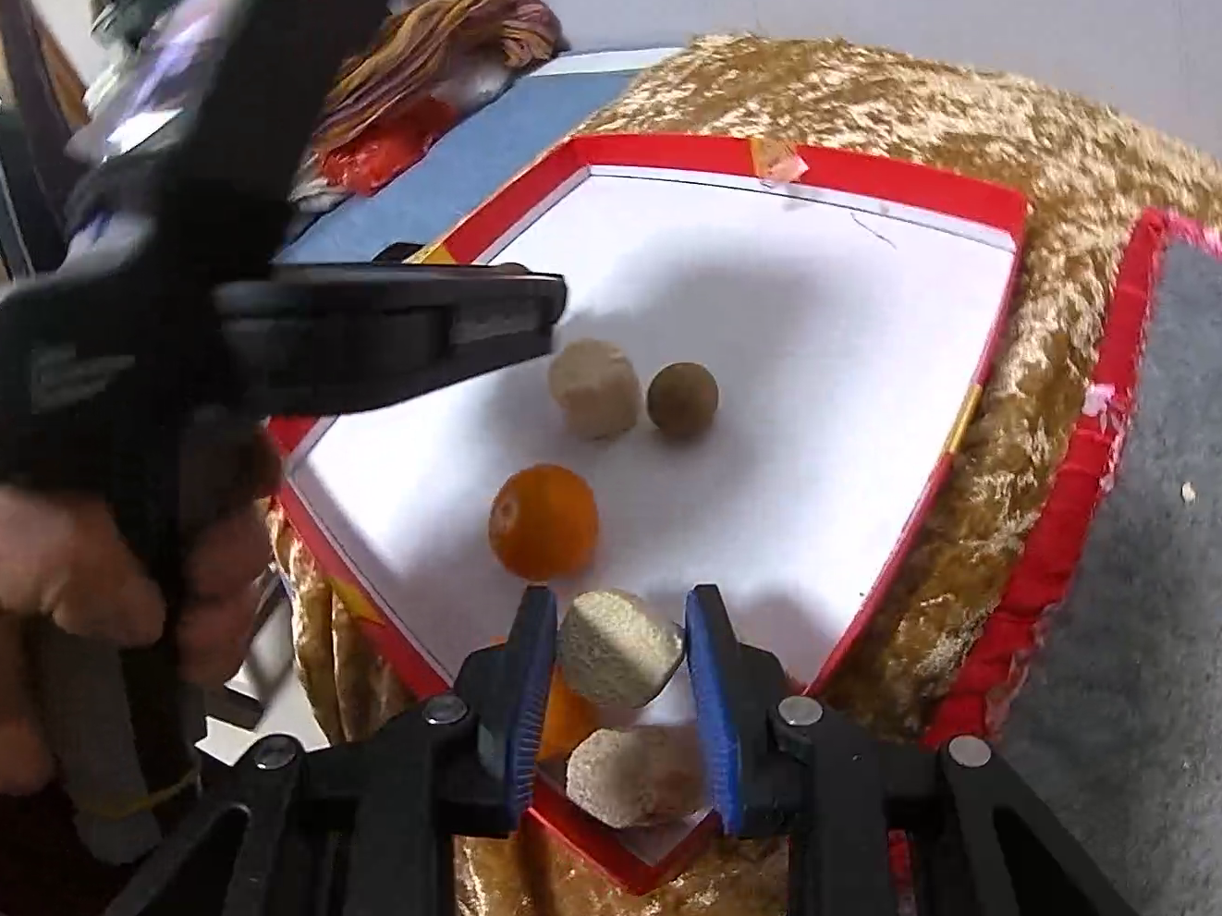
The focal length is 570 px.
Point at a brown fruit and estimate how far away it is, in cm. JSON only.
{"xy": [681, 405], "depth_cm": 17.3}
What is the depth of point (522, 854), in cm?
11.9
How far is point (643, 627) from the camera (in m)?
0.119
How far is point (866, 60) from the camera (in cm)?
29.5
